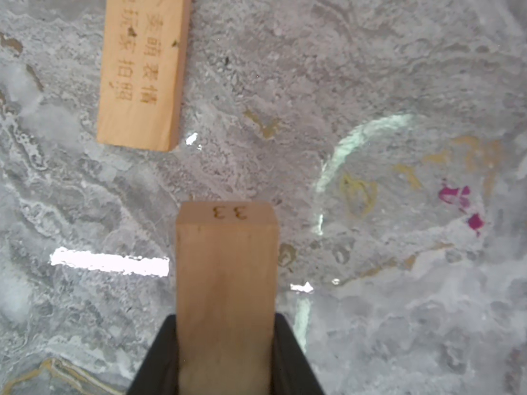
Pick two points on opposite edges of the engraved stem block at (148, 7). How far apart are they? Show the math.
Real size ≈ 2.7 cm
Edge pixels: (106, 3), (190, 11)
Size in the image = √((190 - 106)² + (11 - 3)²) = 84 px
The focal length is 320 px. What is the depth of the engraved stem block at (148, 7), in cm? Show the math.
Distance = focal length × real size / size in the image = 320 × 2.7 / 84 = 10.3 cm
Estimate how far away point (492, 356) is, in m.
0.124
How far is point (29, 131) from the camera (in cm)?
12.2
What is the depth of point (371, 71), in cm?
11.4
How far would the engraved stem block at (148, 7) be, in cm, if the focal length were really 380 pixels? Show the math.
Distance = focal length × real size / size in the image = 380 × 2.7 / 84 = 12.2 cm
